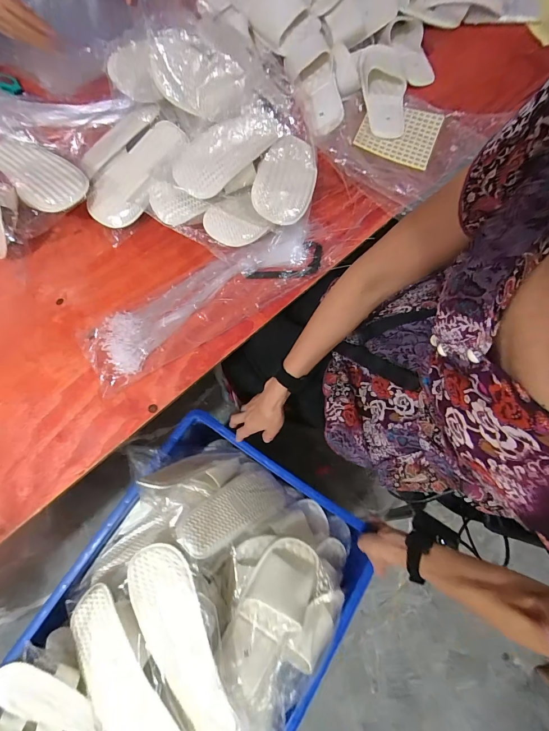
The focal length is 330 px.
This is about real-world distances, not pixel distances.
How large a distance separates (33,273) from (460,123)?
0.964 meters

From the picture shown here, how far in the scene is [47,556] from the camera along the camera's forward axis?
0.976 meters

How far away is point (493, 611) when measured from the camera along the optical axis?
0.369 metres

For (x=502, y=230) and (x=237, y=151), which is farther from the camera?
(x=237, y=151)

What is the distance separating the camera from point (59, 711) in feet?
1.658

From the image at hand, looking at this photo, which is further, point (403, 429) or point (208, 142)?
point (208, 142)

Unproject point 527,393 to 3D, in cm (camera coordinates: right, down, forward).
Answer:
(16.1, 1.8, 21.1)

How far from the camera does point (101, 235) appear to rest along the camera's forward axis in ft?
2.203

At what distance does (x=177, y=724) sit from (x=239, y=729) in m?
0.087

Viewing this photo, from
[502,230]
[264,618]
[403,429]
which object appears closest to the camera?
[502,230]

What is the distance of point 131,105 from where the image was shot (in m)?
0.708

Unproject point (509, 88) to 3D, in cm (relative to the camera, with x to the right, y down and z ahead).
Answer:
(57.0, -67.2, 80.6)

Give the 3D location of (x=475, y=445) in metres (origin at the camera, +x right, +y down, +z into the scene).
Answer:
(0.158, 0.063, 0.261)

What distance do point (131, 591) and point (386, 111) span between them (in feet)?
3.530

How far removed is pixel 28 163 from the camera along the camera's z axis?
0.661 meters

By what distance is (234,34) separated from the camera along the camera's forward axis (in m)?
0.719

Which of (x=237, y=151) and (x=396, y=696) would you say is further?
(x=396, y=696)

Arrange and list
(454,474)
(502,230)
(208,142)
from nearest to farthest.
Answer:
1. (502,230)
2. (454,474)
3. (208,142)

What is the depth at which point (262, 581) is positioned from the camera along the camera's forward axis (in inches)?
21.48

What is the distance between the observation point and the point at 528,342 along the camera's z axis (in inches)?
8.08

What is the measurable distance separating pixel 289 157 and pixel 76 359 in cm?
54.9

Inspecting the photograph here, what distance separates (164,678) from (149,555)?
0.527 ft

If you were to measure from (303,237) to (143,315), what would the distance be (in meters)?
0.343
